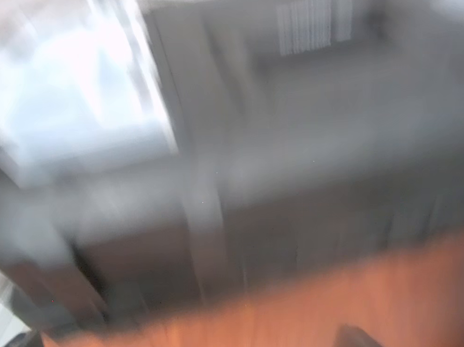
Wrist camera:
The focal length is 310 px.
How far is the black toolbox at (309, 166) in front of your fingers, counting only the direction they point? Measure in cm.
Answer:
7.2 centimeters
Is the target, the black toolbox at (309, 166), left or right of where the fingers are?
Answer:
Right
